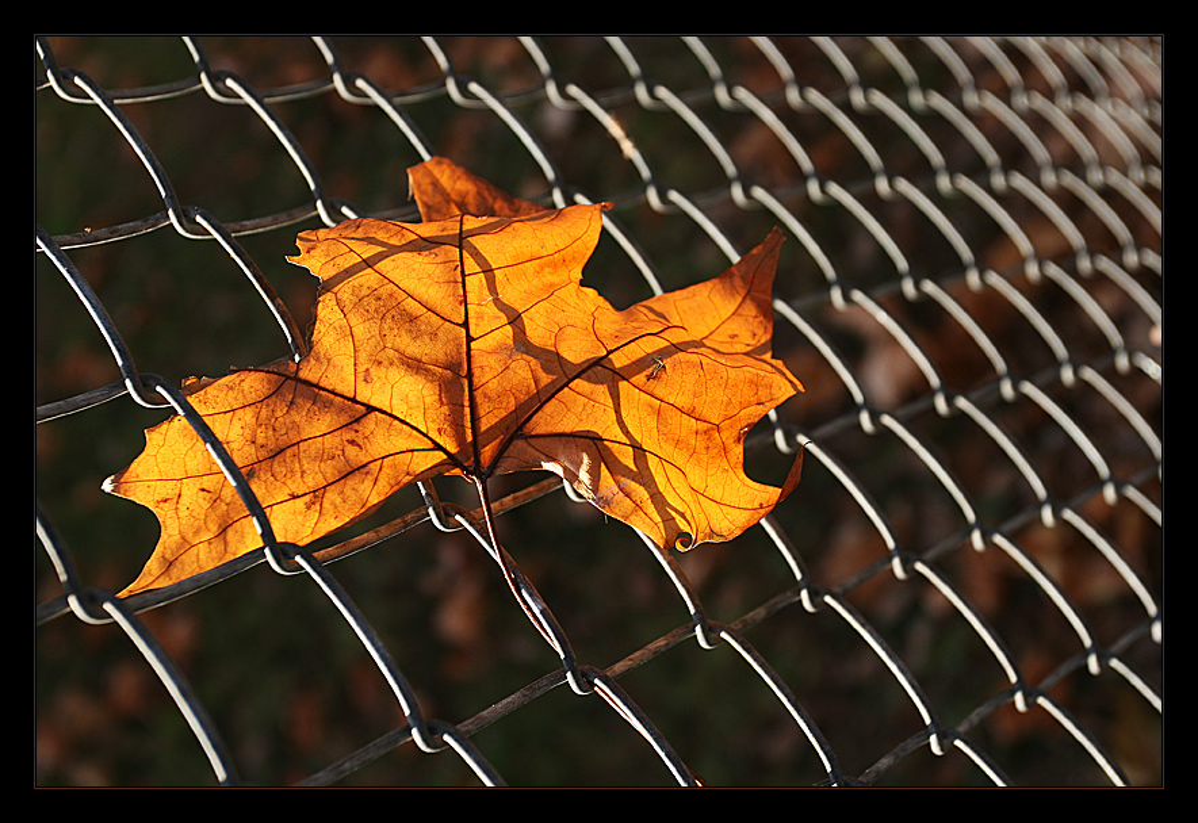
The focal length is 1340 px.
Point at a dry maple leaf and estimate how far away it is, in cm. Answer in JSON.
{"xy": [478, 386], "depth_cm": 29.5}
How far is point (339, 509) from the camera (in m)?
0.286
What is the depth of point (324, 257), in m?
0.290
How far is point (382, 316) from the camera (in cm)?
29.2
